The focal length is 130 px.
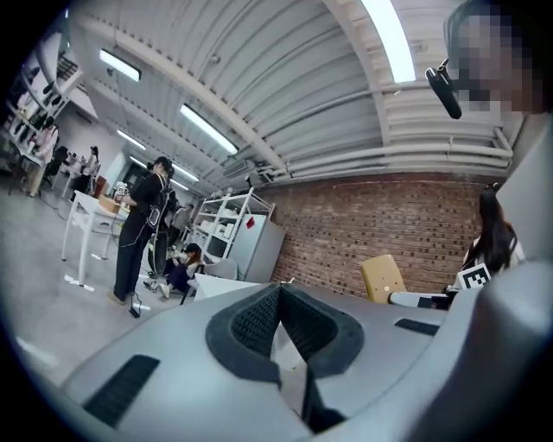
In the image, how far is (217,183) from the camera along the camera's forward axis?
5038mm

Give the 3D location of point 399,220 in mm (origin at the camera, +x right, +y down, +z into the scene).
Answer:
(1448, 16, 1248)

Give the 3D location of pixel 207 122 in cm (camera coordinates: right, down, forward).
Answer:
(-115.8, -157.7, 167.1)

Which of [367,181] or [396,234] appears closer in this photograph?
[396,234]

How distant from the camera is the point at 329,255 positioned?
5.411ft

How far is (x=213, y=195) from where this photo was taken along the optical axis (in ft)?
12.943

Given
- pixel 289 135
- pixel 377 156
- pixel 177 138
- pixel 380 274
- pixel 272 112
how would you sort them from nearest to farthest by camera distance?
pixel 380 274 → pixel 377 156 → pixel 272 112 → pixel 289 135 → pixel 177 138

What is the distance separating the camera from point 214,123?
2091mm

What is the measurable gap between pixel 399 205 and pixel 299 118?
1838 mm

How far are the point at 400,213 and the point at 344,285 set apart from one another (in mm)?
1122

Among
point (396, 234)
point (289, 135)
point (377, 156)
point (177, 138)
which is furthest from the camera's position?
point (177, 138)

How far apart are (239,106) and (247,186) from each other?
239.1 centimetres

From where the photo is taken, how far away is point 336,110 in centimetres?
133.5

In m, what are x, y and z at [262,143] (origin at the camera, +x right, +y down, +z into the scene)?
(-0.319, -1.409, 2.223)

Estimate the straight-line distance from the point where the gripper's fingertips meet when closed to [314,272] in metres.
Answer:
1.765

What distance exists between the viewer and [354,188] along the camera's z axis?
1.798m

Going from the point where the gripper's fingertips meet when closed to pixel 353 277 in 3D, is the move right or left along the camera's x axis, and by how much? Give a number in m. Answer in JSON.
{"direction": "right", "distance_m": 0.869}

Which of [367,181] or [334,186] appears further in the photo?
[334,186]

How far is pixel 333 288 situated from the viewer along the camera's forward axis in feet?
4.703

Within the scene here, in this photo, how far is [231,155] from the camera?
2361 mm

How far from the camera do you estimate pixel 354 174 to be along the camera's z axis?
186.0 cm

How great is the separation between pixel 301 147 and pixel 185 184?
5563mm

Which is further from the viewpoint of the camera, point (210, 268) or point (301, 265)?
point (301, 265)

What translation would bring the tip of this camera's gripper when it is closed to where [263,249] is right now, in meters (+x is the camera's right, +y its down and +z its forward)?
(-0.227, 0.384, 1.708)

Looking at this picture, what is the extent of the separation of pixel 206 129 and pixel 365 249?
298.1 cm

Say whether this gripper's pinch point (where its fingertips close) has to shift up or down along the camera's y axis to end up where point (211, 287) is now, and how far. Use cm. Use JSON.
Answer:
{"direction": "down", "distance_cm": 38.3}

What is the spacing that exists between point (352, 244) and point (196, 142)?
4.084 metres
